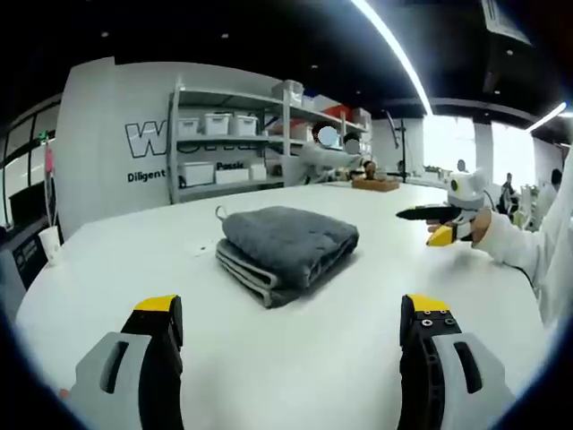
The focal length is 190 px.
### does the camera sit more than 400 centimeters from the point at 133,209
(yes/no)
No.

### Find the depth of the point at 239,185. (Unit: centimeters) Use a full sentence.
The distance between the lens and the point at 239,185 is 233.6 centimeters.

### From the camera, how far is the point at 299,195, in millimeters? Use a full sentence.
Measured from the camera, the point at 299,195 is 905 millimeters away.

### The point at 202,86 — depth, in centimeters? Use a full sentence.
The point at 202,86 is at a depth of 208.9 centimeters.

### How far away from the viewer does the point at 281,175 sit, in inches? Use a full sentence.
The range from the camera to the point at 281,175 is 124.7 inches.

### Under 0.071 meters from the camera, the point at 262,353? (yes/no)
No.

